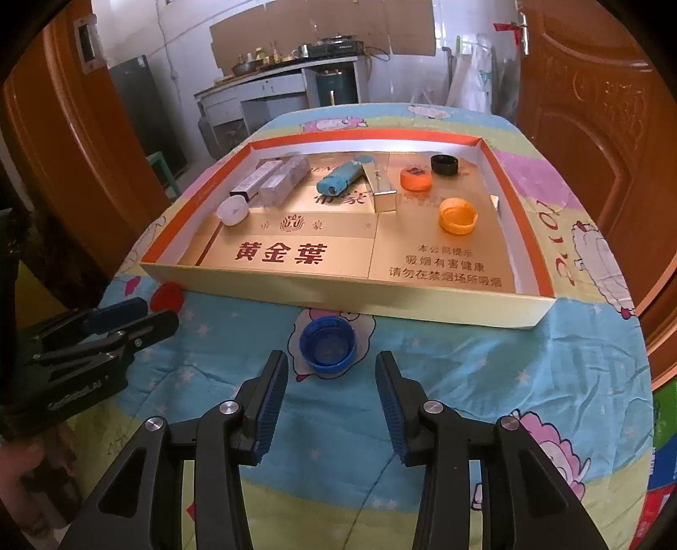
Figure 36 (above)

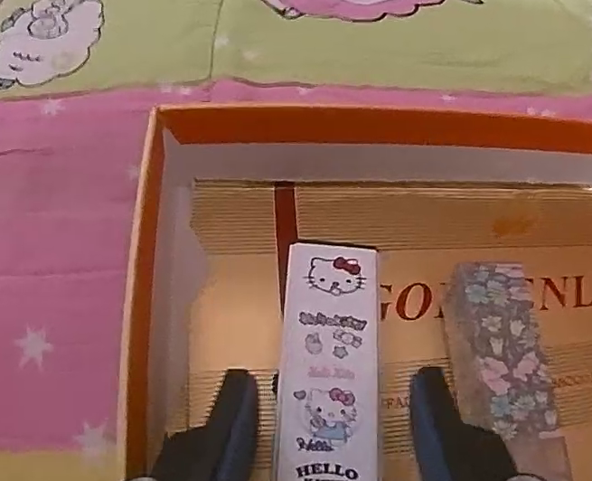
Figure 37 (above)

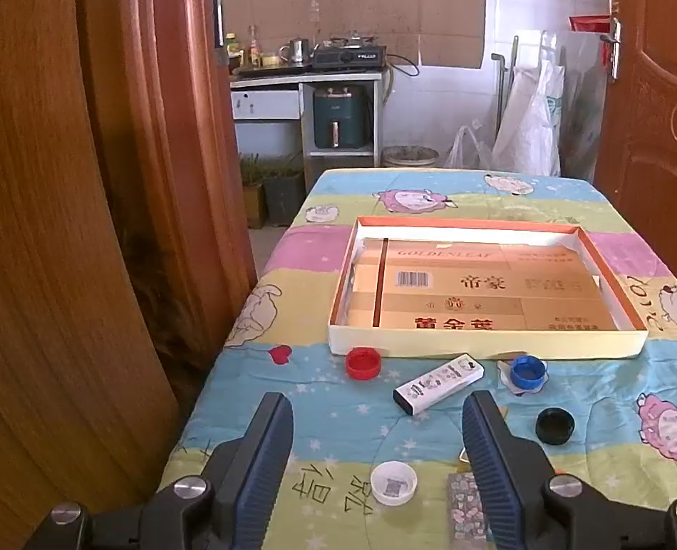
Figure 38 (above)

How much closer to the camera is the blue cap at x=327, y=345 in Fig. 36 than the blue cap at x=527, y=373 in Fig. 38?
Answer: 0.205 metres
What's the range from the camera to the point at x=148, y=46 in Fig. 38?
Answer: 0.274 metres
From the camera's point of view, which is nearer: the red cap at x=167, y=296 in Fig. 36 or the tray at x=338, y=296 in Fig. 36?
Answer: the tray
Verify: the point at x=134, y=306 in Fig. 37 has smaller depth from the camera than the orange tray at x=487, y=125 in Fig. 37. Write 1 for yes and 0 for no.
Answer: 1
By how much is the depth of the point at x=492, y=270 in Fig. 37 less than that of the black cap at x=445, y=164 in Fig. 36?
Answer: 0.098 metres
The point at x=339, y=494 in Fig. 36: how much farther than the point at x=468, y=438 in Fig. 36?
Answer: 0.030 metres
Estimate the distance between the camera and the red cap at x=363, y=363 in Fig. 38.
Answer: 0.369 metres
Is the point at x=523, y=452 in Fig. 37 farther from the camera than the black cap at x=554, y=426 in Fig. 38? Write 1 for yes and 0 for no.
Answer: 0
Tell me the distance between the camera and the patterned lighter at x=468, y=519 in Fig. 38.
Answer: 0.239 metres
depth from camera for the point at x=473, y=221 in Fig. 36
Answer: 0.171 metres
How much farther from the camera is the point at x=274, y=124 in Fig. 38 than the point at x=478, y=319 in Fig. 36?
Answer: 1.980 metres
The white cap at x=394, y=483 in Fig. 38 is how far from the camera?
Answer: 0.266 metres
